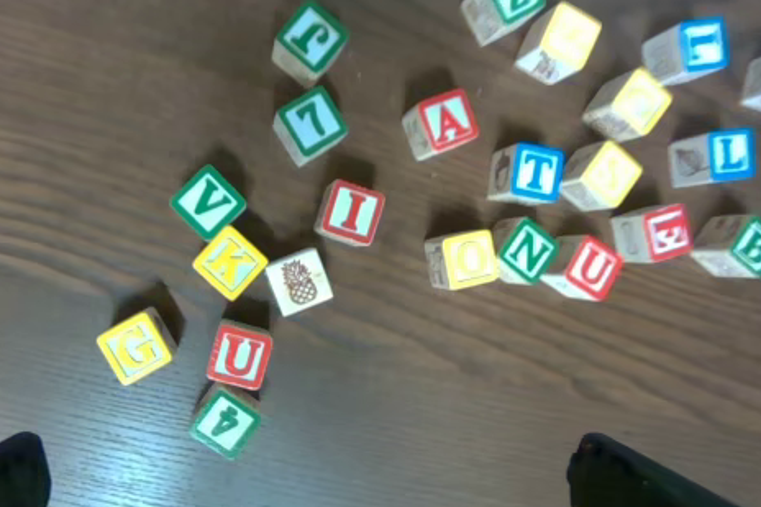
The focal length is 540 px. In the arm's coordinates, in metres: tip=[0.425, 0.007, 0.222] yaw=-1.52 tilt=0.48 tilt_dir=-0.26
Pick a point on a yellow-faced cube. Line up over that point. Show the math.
Yellow-faced cube: at (228, 261)
Spot straight below the gripper: (245, 336)
Offset right in the image: about -0.010 m
Offset up in the image: about 0.041 m
Image right, in the arm's axes = (cos(yaw), sin(yaw)) = (cos(-1.52), sin(-1.52)) = (0.051, -0.999)
Image up, in the arm's axes = (-sin(yaw), cos(yaw)) = (0.999, 0.051)
Move = offset right * image right + offset up * image up = -0.010 * (0.051, -0.999) + 0.041 * (0.999, 0.051) = (0.040, 0.012) m
New position = tip + move = (0.425, 0.007) + (0.040, 0.012) = (0.465, 0.019) m
Length of the move = sqrt(0.040^2 + 0.012^2) = 0.042 m
Lined up before the move (within 0.02 m)? 0.042 >= 0.02, so no
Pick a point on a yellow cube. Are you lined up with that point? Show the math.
Yellow cube: at (461, 258)
Spot straight below the gripper: (245, 336)
Offset right in the image: about 0.122 m
Offset up in the image: about 0.045 m
Image right, in the arm's axes = (cos(yaw), sin(yaw)) = (cos(-1.52), sin(-1.52)) = (0.051, -0.999)
Image up, in the arm's axes = (-sin(yaw), cos(yaw)) = (0.999, 0.051)
Move = offset right * image right + offset up * image up = 0.122 * (0.051, -0.999) + 0.045 * (0.999, 0.051) = (0.051, -0.120) m
New position = tip + move = (0.425, 0.007) + (0.051, -0.120) = (0.476, -0.113) m
Length of the move = sqrt(0.051^2 + (-0.120)^2) = 0.130 m
Lined up (within 0.02 m)? 0.130 >= 0.02, so no
